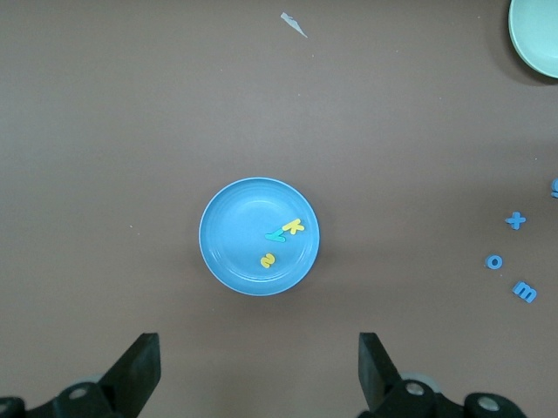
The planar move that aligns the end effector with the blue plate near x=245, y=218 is 0.051 metres left and 0.018 metres up.
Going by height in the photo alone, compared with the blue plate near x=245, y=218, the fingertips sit lower.
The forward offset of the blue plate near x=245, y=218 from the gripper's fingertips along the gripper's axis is 0.407 metres.
